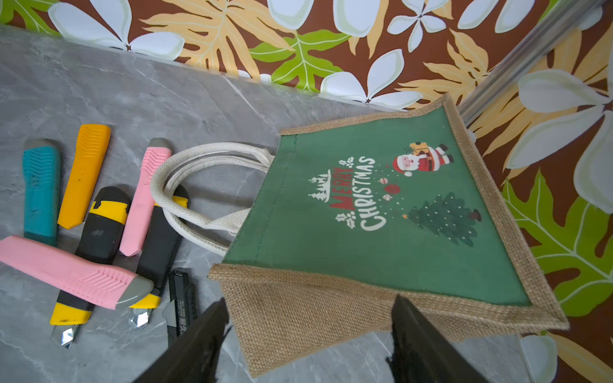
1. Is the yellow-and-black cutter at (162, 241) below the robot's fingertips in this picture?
No.
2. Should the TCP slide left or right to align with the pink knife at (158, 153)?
Left.
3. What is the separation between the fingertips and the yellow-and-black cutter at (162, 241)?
23.7 centimeters.
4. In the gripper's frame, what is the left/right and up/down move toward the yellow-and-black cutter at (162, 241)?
17.3 centimeters to the left, 7.8 centimeters down.
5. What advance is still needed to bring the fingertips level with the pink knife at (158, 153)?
23.3 centimeters.
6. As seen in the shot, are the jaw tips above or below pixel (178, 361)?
Above.
